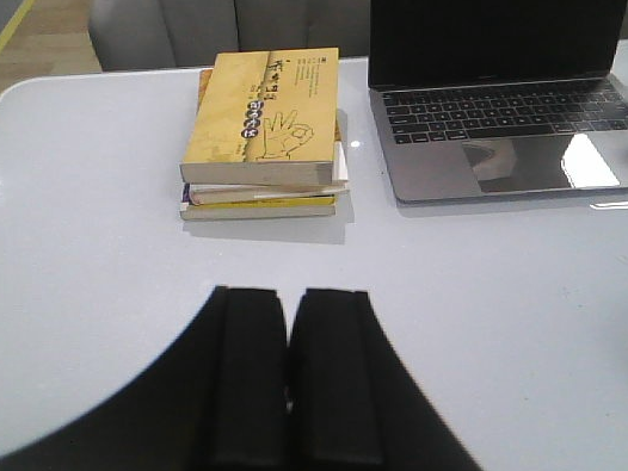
Estimate the true distance between the surface at (x=353, y=385) and the surface at (x=328, y=285). Report lengths in cm. Use a full sentence. -> The vector from the surface at (x=353, y=385) to the surface at (x=328, y=285) has a length of 43.5 centimetres.
What is the depth value of the surface at (x=609, y=360), in cm? Use a full sentence. -> The distance from the camera to the surface at (x=609, y=360) comes out to 46.5 centimetres.
Camera distance of the surface at (x=353, y=385), in cm? Use a full sentence. -> The surface at (x=353, y=385) has a depth from the camera of 8.7 centimetres.
the depth at the surface at (x=439, y=22), in cm? Use a full sentence. -> Relative to the camera, the surface at (x=439, y=22) sits at a depth of 68.1 centimetres.
I want to know how far the surface at (x=328, y=285) is from the camera. Report lengths in cm. Use a full sentence. -> Looking through the camera, the surface at (x=328, y=285) is about 52.2 centimetres away.
